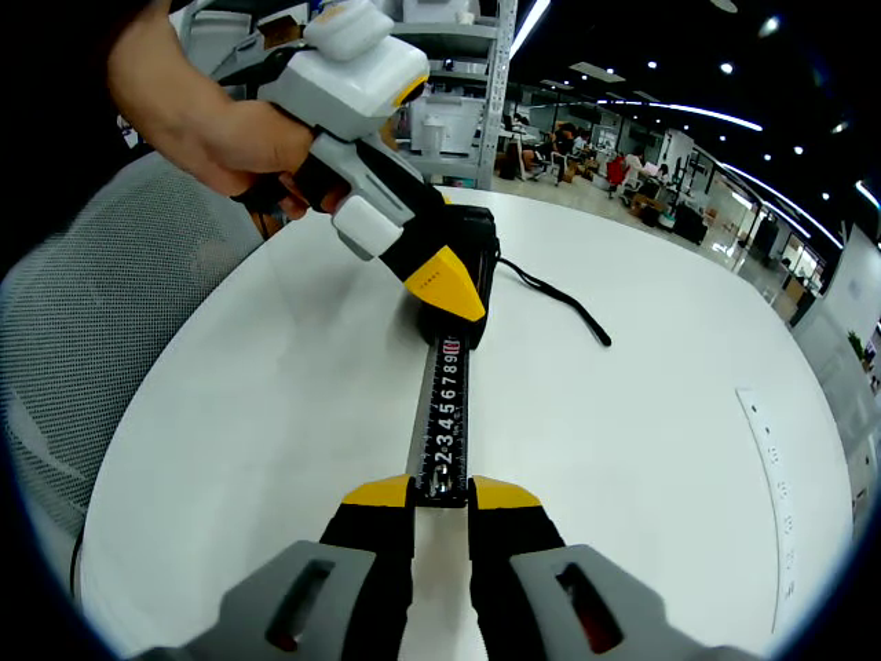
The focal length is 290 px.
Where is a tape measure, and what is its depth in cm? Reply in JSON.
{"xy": [442, 478], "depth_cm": 11.9}
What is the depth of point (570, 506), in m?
0.133
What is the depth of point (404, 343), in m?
0.210
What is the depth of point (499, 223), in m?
0.397
